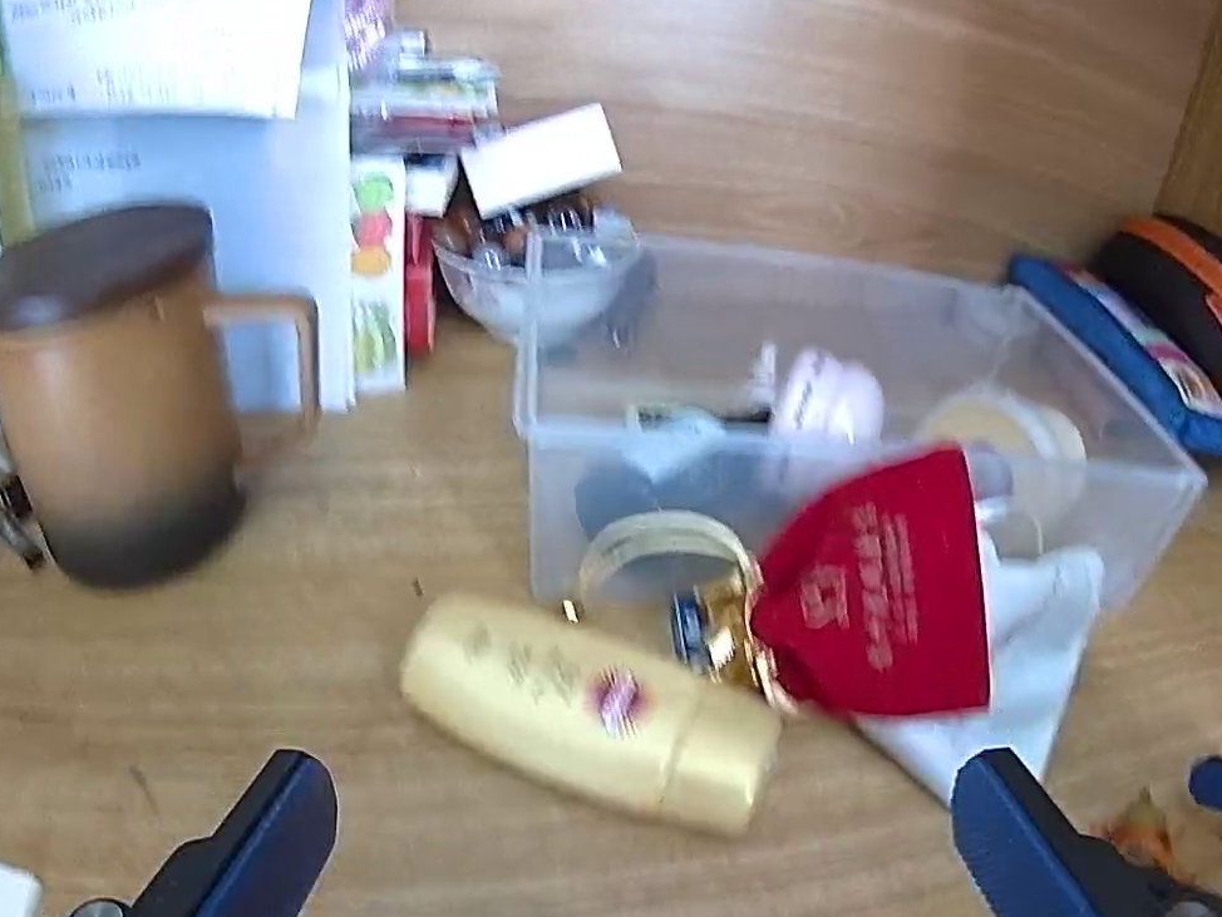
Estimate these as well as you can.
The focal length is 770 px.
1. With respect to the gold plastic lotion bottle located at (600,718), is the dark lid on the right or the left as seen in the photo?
Left.
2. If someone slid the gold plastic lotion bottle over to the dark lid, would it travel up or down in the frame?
Up.
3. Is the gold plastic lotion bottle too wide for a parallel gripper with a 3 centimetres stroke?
Yes.
